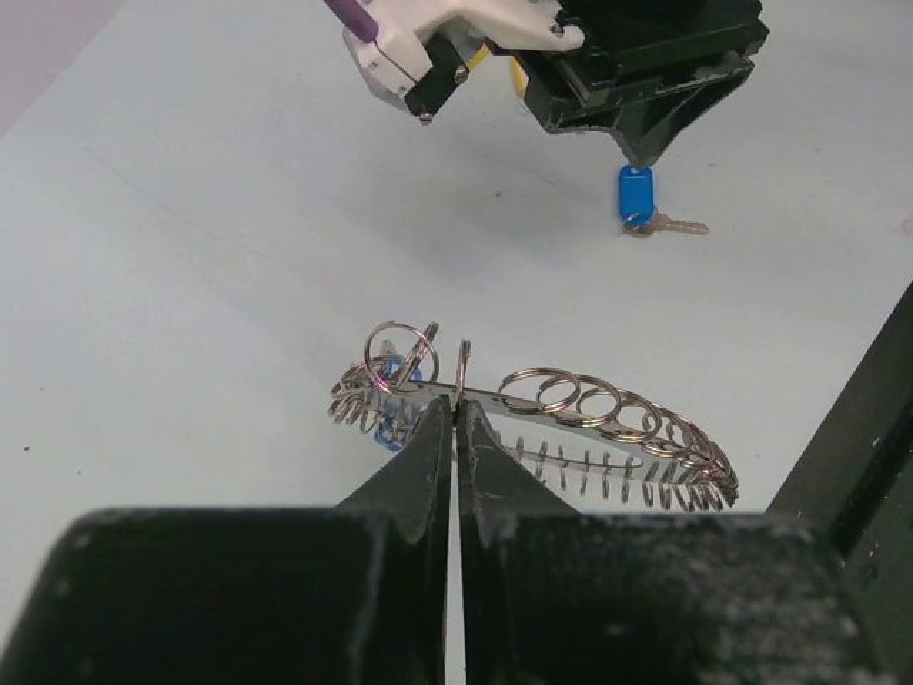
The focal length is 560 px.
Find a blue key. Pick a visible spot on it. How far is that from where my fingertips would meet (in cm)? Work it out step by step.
Where the fingertips would meet: at (454, 413), depth ≈ 14.9 cm
Blue key: at (635, 181), depth ≈ 36.9 cm
Ahead = object depth - fingertip depth = 36.9 - 14.9 = 22.0 cm
Right of the fingertips ≈ 11.7 cm
Down from the fingertips ≈ -12.7 cm
Distance = √(ahead² + right² + down²) = √(22.0² + 11.7² + (-12.7)²) = 28.0 cm
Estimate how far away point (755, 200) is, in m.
0.355
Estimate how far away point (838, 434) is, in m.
0.311
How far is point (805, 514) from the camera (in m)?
0.304
